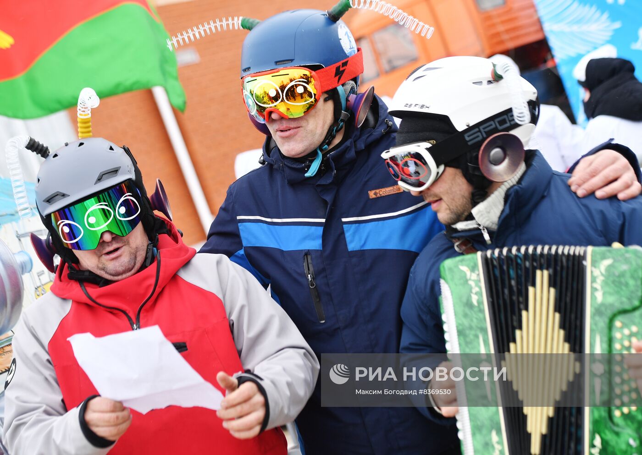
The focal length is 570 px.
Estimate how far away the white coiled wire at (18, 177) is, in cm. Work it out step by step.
Endpoints: (19, 135), (21, 219)
True span ≈ 37.1 cm
Apparent span = √((21 − 19)² + (219 − 135)²) = 84 px
Depth = focal length × true span / apparent span = 570 × 37.1 / 84 = 251.8 cm
